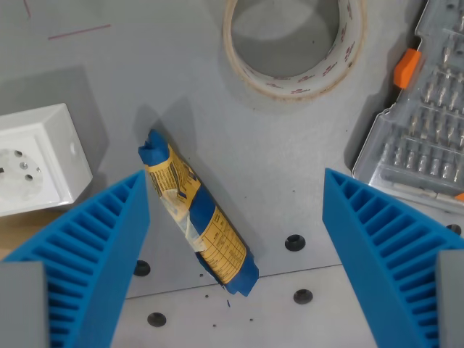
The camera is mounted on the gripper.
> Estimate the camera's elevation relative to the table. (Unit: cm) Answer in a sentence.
It's 32 centimetres up.
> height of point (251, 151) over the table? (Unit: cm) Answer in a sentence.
It's 0 centimetres up.
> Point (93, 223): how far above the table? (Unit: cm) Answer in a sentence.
It's 22 centimetres up.
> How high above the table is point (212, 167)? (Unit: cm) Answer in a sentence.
It's 0 centimetres up.
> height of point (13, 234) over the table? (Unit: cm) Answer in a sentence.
Its height is 3 centimetres.
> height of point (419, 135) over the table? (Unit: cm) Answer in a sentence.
Its height is 2 centimetres.
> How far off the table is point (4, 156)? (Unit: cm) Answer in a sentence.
It's 3 centimetres up.
